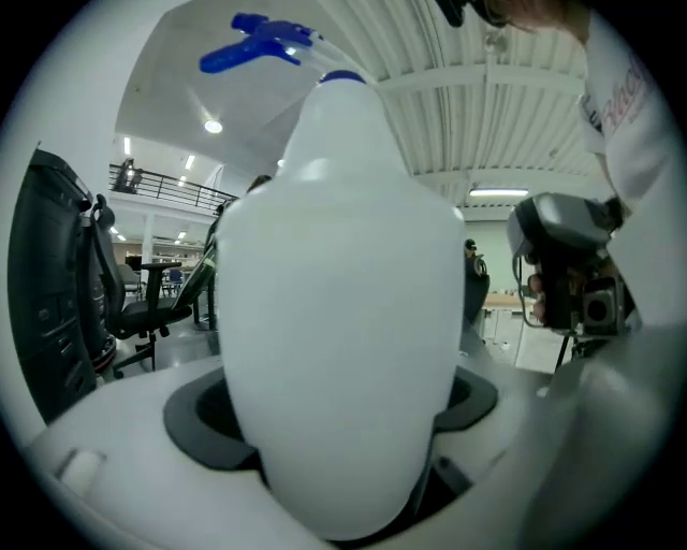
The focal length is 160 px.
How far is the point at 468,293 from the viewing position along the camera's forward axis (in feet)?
2.784

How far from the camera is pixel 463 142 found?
143.7 cm

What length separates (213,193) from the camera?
3.827 m

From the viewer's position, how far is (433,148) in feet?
5.547

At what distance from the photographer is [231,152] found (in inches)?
146.20

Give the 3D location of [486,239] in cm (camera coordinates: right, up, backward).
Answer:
(360.4, 88.4, -323.1)

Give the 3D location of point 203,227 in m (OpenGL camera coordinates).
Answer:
(-4.019, 1.356, -3.721)

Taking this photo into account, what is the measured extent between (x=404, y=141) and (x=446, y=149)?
72.8 cm

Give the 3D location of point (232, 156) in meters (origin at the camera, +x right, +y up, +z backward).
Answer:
(-3.538, 3.781, -3.901)

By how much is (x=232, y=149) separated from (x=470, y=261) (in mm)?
6255

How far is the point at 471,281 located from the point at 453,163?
2195mm

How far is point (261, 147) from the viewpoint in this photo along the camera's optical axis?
387.8cm

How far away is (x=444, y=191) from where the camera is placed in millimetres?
2756

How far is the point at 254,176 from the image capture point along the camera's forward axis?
4889 mm

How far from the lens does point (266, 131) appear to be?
331.0cm

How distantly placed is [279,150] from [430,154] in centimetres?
453.6

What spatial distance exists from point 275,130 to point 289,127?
417mm
